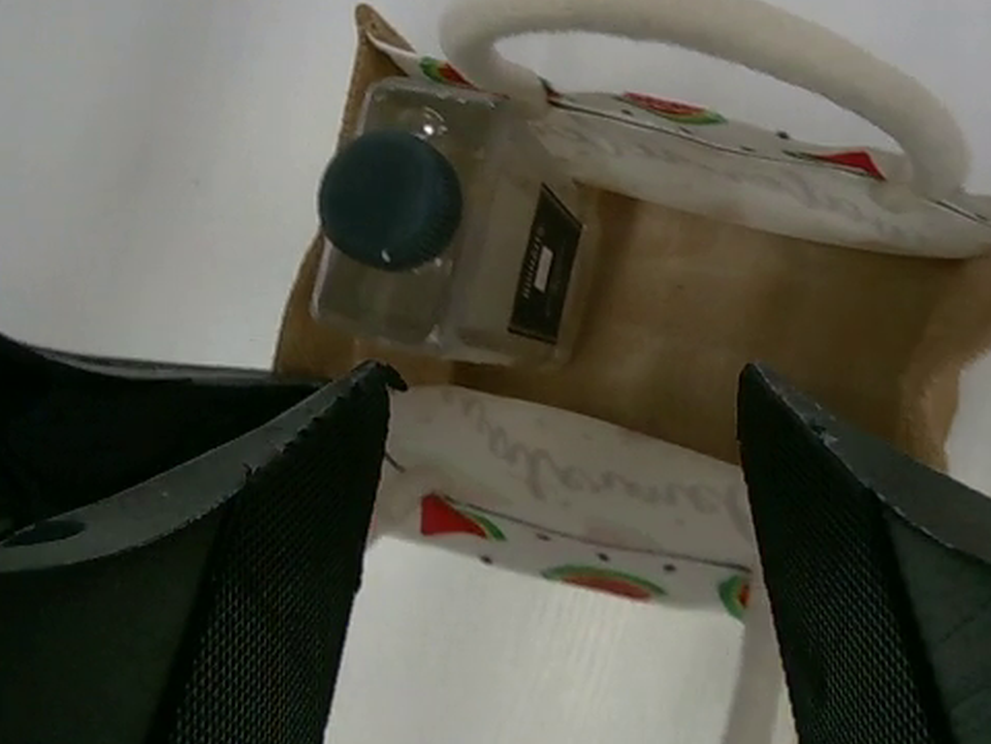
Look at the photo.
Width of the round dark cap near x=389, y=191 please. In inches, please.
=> 1.4 in.
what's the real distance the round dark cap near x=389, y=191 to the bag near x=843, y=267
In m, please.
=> 0.215 m.
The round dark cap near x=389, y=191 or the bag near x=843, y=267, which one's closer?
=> The round dark cap.
